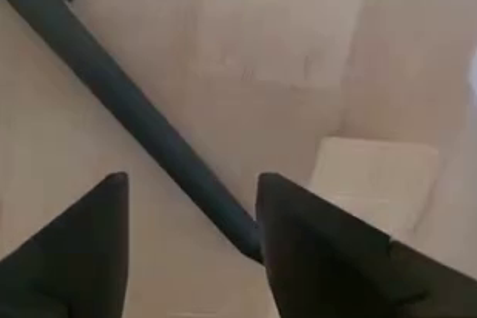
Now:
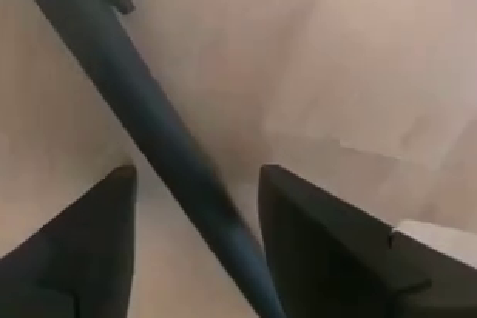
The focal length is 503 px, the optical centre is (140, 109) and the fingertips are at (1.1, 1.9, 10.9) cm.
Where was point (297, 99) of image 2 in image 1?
[213, 47]
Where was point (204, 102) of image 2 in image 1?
[144, 59]
